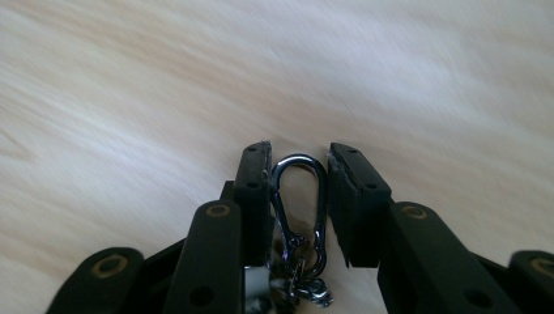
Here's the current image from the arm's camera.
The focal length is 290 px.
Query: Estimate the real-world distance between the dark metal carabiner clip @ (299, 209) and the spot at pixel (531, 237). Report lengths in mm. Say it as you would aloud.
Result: ninety-four millimetres
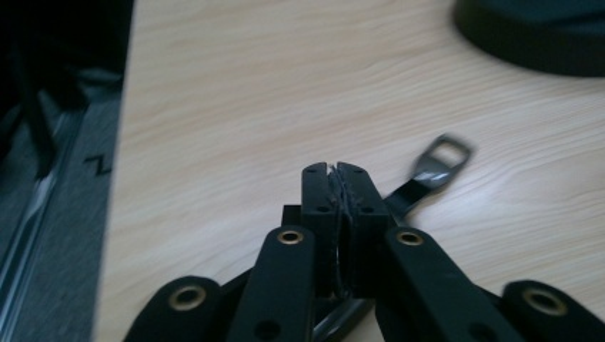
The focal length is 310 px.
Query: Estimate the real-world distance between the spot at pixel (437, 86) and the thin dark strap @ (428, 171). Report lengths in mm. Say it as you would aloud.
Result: eighty millimetres
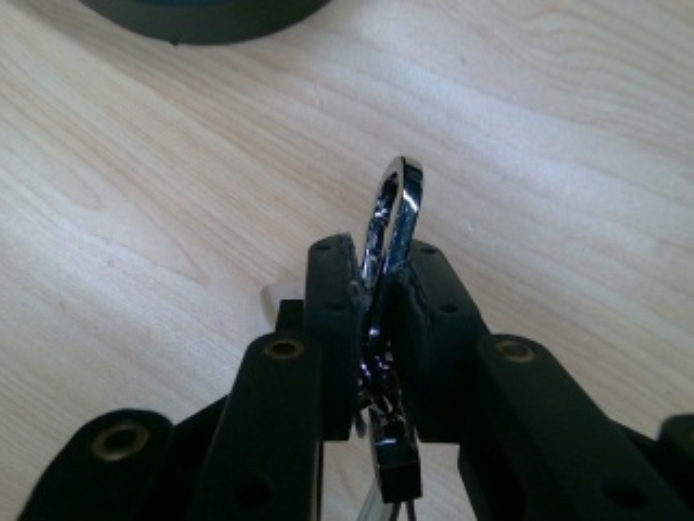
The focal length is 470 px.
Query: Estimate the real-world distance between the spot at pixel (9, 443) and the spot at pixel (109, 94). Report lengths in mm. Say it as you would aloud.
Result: one hundred thirty-nine millimetres
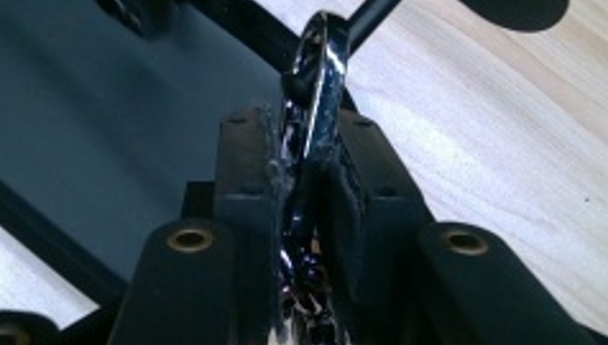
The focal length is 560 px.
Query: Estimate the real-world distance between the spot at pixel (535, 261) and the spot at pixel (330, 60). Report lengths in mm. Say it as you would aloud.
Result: two hundred fifty-two millimetres
